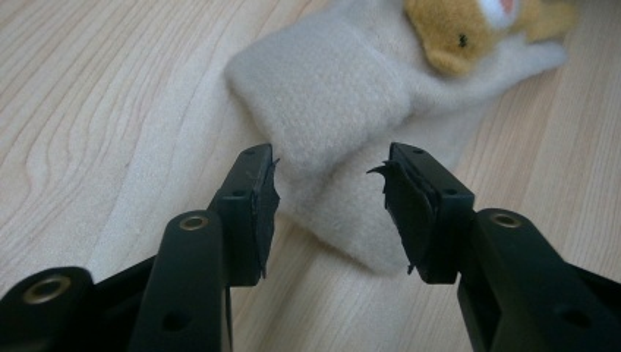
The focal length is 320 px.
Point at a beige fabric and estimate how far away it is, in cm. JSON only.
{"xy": [337, 85], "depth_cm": 14.0}
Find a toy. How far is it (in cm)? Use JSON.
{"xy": [462, 25], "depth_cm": 14.8}
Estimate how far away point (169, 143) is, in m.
0.139
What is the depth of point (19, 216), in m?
0.122
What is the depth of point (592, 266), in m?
0.156
